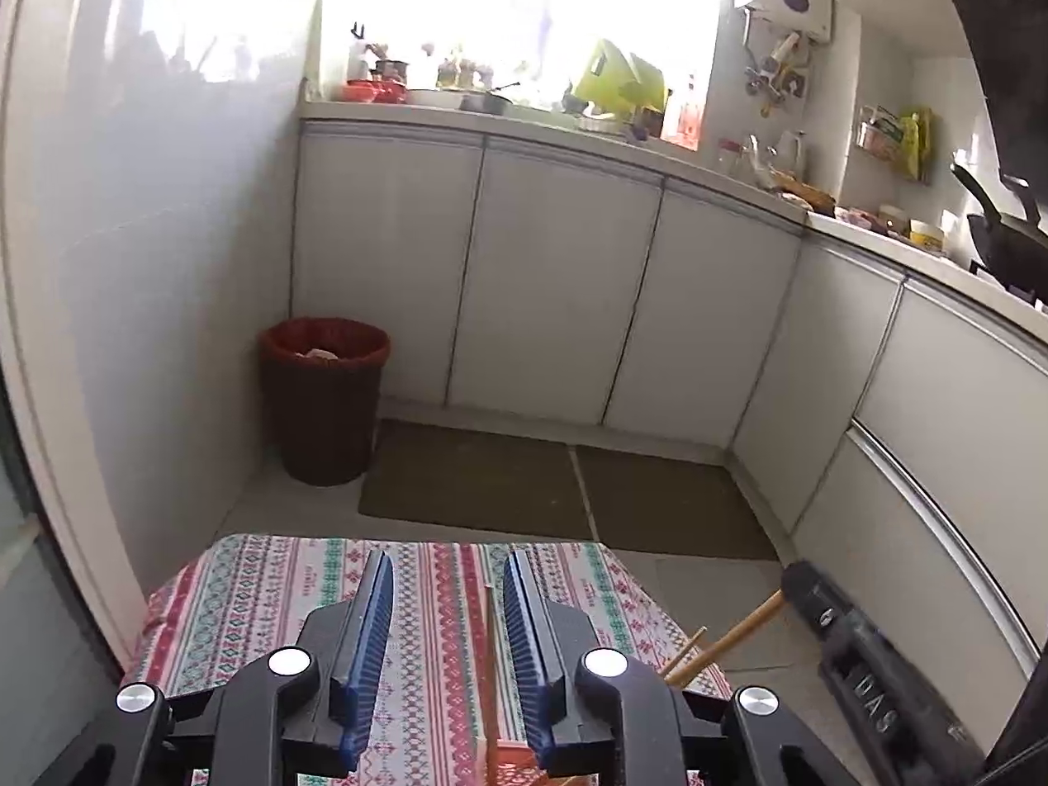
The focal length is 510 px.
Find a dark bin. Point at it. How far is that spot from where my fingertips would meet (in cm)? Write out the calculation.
Where the fingertips would meet: pixel (450, 576), depth ≈ 13.1 cm
Dark bin: pixel (320, 404), depth ≈ 96.1 cm
Forward = object depth - fingertip depth = 96.1 - 13.1 = 83.0 cm
Right of the fingertips ≈ -25.3 cm
Down from the fingertips ≈ -11.1 cm
Distance = √(forward² + right² + down²) = √(83.0² + (-25.3)² + (-11.1)²) = 87.5 cm
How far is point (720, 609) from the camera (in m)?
0.885
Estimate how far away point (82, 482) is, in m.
0.324
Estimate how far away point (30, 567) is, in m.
0.271
